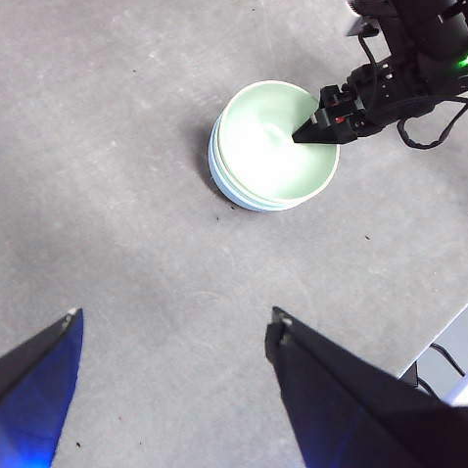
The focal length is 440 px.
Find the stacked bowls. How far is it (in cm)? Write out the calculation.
Position in the image: (272, 145)
Opposite edges: (241, 90), (296, 205)
Span in the image = √((296 − 241)² + (205 − 90)²) = 127 px
True span ≈ 14.3 cm
Depth = focal length × true span / span in the image = 440 × 14.3 / 127 = 49.5 cm
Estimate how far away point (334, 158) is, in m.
0.498
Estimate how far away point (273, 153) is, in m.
0.538
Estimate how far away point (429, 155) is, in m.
0.615
